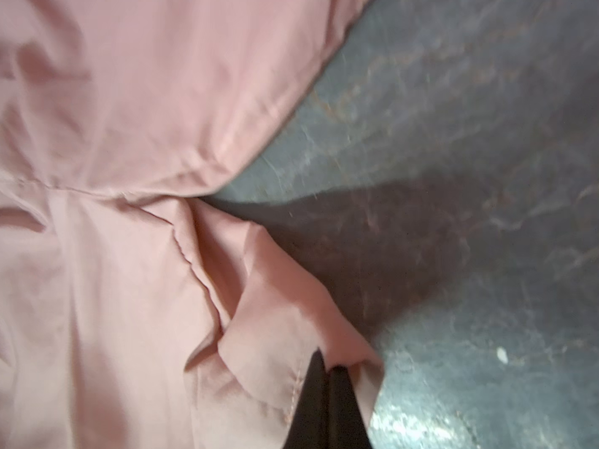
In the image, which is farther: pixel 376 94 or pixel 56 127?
pixel 56 127

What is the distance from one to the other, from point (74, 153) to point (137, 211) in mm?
74

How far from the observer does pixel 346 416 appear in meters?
0.069

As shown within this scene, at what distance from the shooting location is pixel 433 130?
0.136 meters

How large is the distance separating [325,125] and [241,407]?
0.476 ft

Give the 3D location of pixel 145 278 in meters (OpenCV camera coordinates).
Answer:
(-0.103, 0.034, 0.204)

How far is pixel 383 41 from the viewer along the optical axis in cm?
14.7

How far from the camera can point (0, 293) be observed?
0.273 metres

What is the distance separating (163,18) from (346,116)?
0.465 ft

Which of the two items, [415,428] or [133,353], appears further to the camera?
[133,353]

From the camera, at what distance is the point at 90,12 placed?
22.1 cm

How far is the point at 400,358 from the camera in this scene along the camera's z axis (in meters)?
0.142

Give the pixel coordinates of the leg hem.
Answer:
(298, 382)

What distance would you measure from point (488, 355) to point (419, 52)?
0.466 ft

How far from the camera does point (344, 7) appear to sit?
15.2 cm

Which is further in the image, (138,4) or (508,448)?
(138,4)

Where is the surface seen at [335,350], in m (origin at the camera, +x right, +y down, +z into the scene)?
(0.012, 0.039, 0.098)

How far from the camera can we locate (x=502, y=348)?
12.3 cm
